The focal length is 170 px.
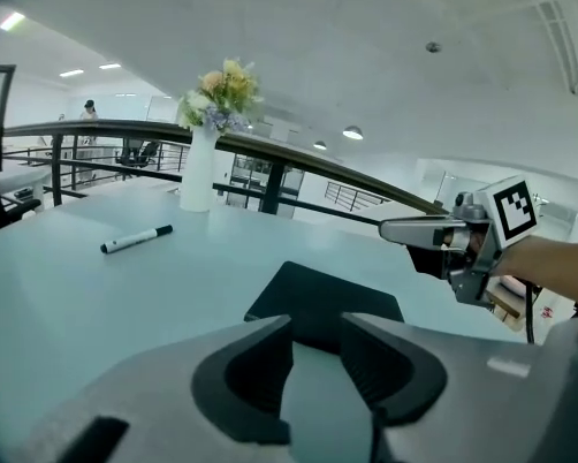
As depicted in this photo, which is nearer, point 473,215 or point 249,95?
point 473,215

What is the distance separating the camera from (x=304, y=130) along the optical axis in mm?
5426

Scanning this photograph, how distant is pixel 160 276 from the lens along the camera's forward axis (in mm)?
219

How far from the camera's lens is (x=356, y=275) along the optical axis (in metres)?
0.360

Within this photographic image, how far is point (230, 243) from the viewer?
1.204 feet

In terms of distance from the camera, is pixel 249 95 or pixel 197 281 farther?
pixel 249 95

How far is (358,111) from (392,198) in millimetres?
4343

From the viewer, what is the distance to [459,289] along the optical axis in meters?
0.150

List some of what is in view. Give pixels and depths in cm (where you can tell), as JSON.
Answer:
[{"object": "notebook", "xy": [324, 289], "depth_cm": 26.4}, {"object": "marker", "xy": [136, 241]}]

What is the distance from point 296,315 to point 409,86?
434.3 cm

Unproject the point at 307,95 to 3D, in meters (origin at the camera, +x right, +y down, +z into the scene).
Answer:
(0.407, -3.602, 3.852)

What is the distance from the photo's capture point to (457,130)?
76.39 inches

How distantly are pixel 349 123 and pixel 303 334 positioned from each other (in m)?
5.633

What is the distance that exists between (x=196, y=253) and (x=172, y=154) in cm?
547.7

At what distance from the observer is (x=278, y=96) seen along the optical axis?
4.195m

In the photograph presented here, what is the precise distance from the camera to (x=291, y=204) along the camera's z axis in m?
0.854

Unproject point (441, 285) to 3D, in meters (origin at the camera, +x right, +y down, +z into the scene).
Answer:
(0.455, 0.166, 0.393)

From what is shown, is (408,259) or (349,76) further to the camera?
(349,76)
